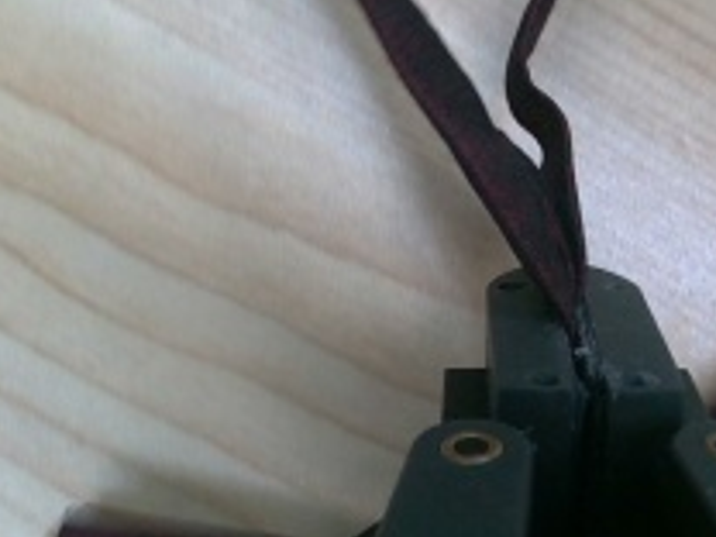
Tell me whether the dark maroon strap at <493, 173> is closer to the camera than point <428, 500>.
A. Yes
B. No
B
